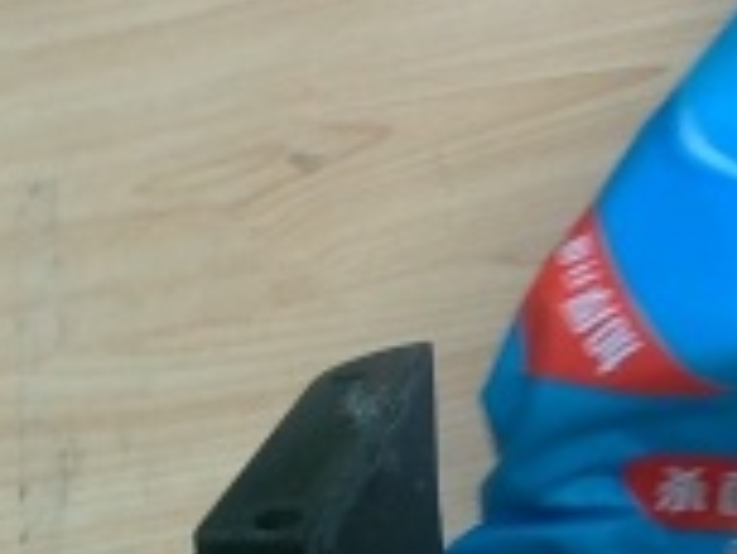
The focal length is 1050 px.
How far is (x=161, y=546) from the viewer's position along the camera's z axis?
0.206 metres

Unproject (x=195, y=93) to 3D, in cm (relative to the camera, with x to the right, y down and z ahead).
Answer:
(-4.2, -4.6, 29.4)

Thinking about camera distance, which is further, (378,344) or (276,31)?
(276,31)

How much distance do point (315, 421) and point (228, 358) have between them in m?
0.143

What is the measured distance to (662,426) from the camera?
0.129m

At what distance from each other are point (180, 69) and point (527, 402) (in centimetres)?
19.0

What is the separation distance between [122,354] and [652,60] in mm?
148

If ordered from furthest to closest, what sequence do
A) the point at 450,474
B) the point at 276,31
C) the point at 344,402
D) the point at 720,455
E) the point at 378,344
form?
the point at 276,31 > the point at 378,344 > the point at 450,474 > the point at 720,455 > the point at 344,402

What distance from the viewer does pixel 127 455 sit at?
222 mm

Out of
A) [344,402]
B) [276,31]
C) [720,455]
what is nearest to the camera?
[344,402]

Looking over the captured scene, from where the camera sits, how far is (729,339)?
12.2 cm

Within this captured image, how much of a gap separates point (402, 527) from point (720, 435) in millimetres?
54

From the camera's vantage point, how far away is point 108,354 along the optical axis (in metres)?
0.240

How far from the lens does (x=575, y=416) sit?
0.437ft

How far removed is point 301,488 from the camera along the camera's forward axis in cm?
8.0

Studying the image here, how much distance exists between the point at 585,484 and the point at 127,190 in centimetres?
16.8

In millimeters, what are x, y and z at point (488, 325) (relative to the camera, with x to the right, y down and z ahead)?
(26, 10, 225)

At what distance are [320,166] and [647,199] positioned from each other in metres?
0.140

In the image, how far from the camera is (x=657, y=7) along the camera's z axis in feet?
0.939

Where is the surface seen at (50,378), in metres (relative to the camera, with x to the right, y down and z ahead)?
(-0.065, 0.022, 0.239)

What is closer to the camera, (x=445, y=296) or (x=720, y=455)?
(x=720, y=455)

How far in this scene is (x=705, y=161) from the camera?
135mm

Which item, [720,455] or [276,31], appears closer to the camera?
[720,455]
